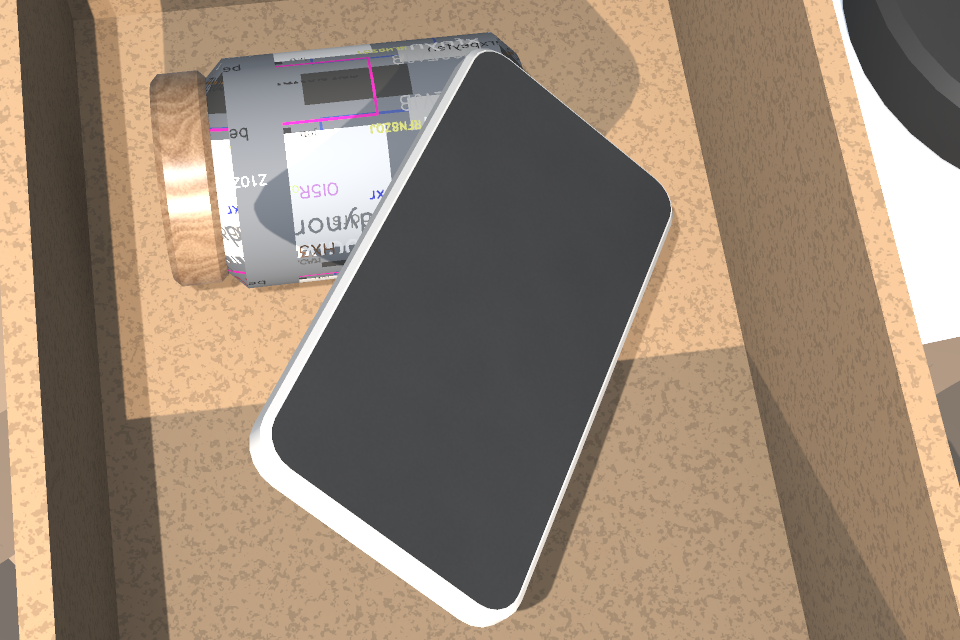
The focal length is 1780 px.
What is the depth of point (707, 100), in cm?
53.1
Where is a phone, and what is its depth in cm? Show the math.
Position in the image: (468, 342)
Opposite edges: (346, 260), (599, 403)
Apparent span = √((599 - 346)² + (403 - 260)²) = 291 px
Real span ≈ 7.3 cm
Depth = focal length × real span / apparent span = 1780 × 7.3 / 291 = 44.7 cm
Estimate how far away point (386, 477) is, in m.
0.388
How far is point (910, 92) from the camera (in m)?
0.538
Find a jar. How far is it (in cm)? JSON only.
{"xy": [290, 153], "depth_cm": 46.7}
